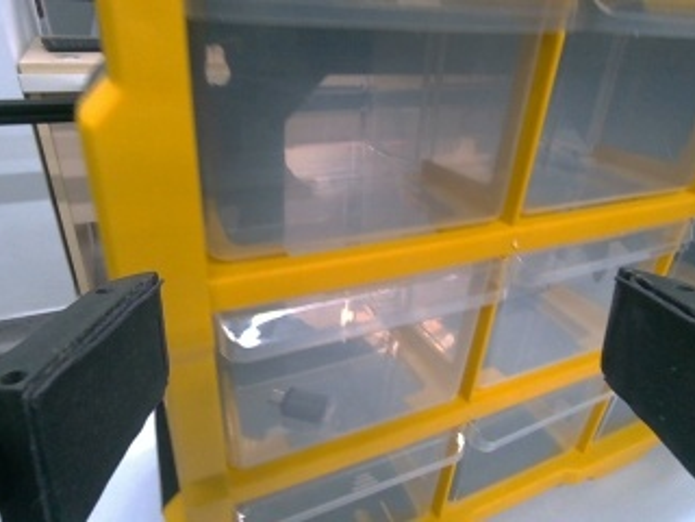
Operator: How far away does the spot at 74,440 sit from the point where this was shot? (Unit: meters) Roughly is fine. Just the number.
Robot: 0.06
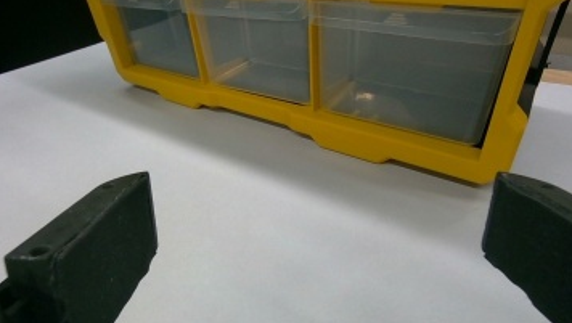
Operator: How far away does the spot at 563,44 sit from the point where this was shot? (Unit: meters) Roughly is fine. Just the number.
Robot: 1.14
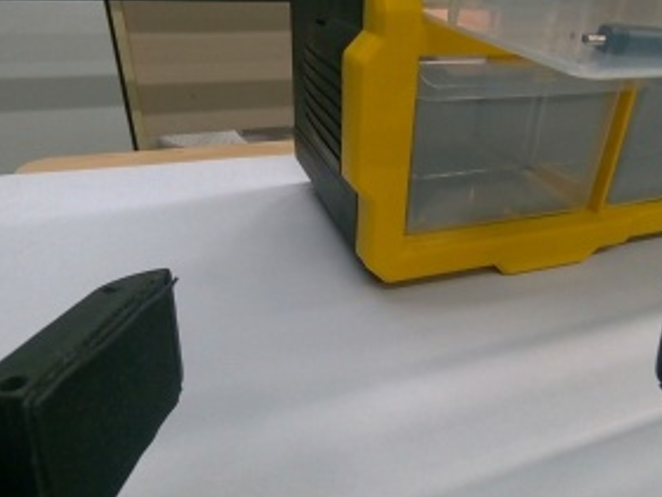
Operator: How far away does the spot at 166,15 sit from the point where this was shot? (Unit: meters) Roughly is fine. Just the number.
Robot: 1.25
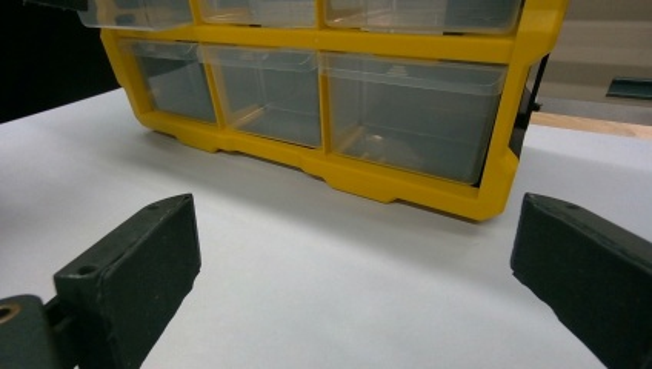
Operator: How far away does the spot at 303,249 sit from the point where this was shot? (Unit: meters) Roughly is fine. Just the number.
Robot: 0.22
